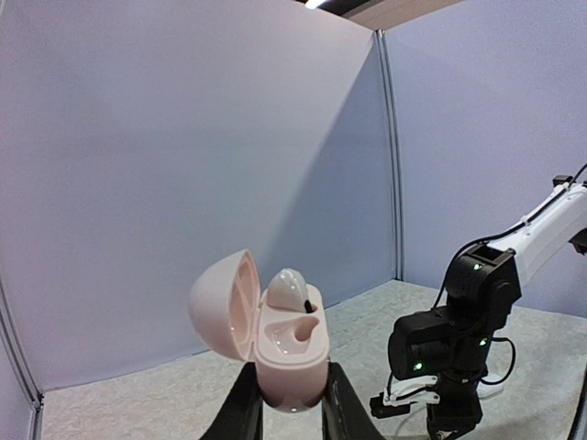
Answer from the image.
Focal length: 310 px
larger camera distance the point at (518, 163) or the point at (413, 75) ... the point at (413, 75)
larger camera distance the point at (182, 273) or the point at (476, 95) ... the point at (476, 95)
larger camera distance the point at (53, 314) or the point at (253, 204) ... the point at (253, 204)
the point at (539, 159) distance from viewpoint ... 65.4 centimetres
